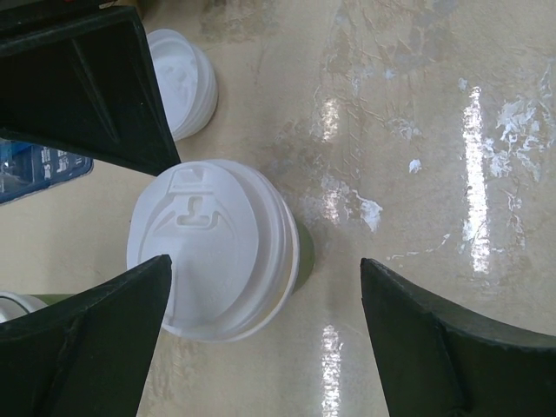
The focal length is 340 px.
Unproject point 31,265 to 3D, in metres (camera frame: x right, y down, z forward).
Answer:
(-0.262, 0.056, 0.348)

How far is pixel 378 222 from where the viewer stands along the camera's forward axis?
10.04 inches

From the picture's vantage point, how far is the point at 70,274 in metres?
0.332

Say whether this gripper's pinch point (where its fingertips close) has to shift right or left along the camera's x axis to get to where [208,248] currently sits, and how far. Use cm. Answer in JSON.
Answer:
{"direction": "left", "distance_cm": 2.5}

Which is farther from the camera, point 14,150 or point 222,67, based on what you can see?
point 14,150

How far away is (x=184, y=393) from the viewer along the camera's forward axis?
28.2cm

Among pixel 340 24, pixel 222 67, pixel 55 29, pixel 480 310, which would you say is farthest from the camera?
pixel 222 67

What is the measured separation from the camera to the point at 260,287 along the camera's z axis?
14.9cm

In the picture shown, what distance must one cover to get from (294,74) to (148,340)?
24.3 cm

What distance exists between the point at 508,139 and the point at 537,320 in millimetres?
123

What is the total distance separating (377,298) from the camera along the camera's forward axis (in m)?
0.125

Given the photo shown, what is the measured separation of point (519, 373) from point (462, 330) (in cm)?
2.3

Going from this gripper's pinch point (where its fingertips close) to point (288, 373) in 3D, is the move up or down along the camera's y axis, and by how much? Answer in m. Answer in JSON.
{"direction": "down", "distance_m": 0.101}

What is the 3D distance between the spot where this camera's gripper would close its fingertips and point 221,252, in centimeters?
2.0

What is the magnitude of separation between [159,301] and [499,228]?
22.3 cm

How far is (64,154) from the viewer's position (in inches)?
13.87

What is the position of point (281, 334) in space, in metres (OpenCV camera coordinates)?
(-0.001, 0.096, 0.265)

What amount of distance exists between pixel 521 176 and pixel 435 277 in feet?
0.299

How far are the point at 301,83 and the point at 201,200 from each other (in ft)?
0.578

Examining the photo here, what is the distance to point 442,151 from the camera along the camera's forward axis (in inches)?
9.78

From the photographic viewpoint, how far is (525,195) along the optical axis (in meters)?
0.230

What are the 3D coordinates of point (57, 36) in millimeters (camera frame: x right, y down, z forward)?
(-73, -57, 109)

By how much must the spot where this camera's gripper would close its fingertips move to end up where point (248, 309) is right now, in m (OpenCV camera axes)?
(-0.007, 0.019, 0.001)

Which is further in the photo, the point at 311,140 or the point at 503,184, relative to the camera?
the point at 311,140

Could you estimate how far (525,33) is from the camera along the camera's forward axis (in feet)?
0.797

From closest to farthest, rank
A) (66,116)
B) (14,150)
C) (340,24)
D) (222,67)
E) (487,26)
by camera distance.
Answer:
(66,116), (487,26), (340,24), (222,67), (14,150)

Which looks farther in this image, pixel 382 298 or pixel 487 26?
pixel 487 26
